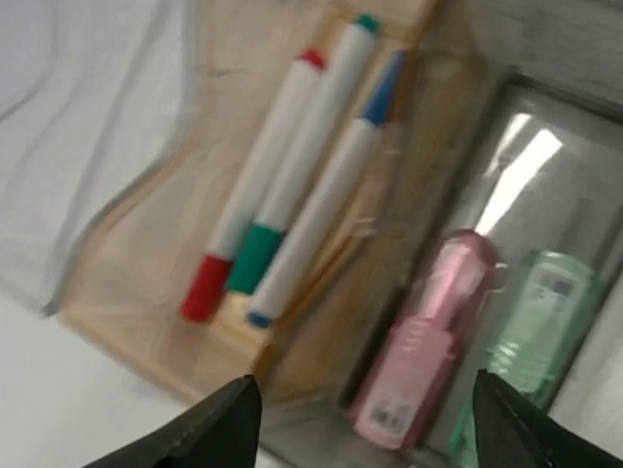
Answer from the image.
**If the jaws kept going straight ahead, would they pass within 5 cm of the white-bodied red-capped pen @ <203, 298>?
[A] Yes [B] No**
[B]

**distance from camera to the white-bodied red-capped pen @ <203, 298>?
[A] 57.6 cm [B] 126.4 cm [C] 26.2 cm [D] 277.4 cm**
[C]

